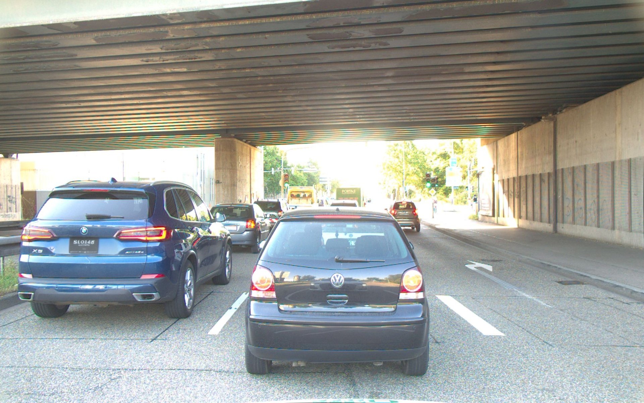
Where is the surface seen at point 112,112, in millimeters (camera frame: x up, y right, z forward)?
(3402, -8933, 22480)

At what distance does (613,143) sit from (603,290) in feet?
27.9

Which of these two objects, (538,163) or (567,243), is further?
(538,163)

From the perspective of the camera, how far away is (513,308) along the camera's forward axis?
316 inches

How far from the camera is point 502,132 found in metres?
31.7

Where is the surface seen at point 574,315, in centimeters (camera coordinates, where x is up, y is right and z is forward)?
(-156, 346, 757)

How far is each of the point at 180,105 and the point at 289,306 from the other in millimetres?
17855

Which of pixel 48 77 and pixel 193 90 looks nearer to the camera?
pixel 48 77

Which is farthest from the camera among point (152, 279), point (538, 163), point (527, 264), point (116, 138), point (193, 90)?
point (116, 138)

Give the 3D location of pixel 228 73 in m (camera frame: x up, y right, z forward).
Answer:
(3.47, -2.89, 15.81)

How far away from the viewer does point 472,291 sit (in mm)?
9629

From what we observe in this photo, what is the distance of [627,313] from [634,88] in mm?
9883

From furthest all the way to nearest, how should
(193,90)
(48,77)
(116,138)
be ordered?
1. (116,138)
2. (193,90)
3. (48,77)

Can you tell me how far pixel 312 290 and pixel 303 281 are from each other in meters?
0.10

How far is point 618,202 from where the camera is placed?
16510 millimetres

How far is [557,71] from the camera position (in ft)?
52.8

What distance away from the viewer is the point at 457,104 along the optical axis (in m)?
21.6

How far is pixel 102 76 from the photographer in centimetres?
1587

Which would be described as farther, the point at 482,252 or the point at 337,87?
the point at 337,87

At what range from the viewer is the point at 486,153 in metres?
34.2

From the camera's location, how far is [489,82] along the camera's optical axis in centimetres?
1749

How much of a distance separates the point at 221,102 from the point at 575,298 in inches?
592

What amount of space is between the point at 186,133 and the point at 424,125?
13.6 m
